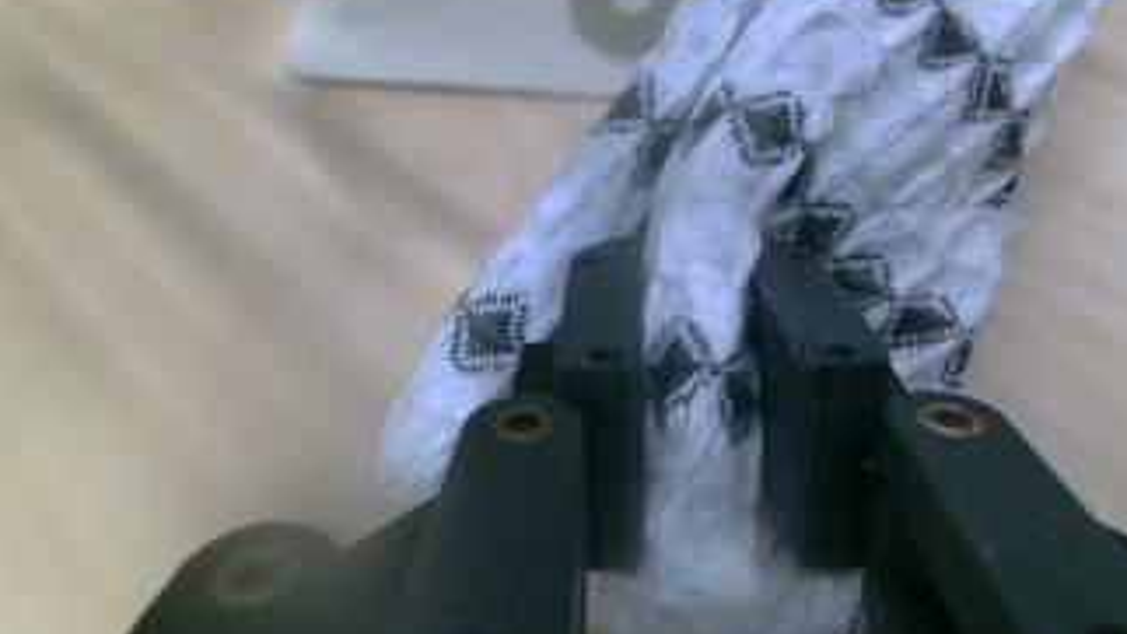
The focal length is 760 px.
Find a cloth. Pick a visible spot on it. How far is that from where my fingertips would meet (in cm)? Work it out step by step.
Where the fingertips would meet: pixel (682, 302), depth ~ 11.2 cm
Cloth: pixel (827, 117), depth ~ 8.8 cm
Ahead = object depth - fingertip depth = 8.8 - 11.2 = -2.4 cm
Right of the fingertips ~ 1.5 cm
Down from the fingertips ~ -2.3 cm
Distance = sqrt(ahead**2 + right**2 + down**2) = sqrt((-2.4)**2 + 1.5**2 + (-2.3)**2) = 3.6 cm
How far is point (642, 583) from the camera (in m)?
0.078
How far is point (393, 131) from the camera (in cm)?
14.8
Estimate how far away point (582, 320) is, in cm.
8.2
